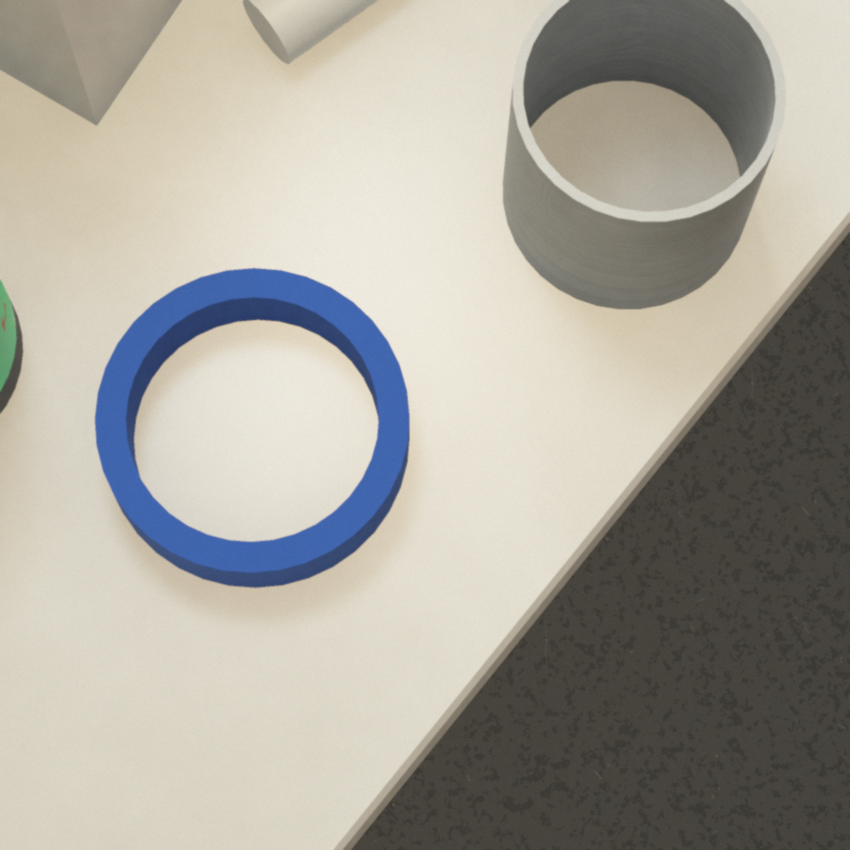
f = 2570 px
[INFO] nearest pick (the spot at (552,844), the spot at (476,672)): the spot at (476,672)
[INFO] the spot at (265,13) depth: 80.3 centimeters
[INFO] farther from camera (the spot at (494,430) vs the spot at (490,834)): the spot at (490,834)
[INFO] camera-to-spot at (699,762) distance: 146.1 centimeters
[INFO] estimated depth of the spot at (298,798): 76.7 centimeters
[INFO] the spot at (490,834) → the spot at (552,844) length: 3.5 centimeters
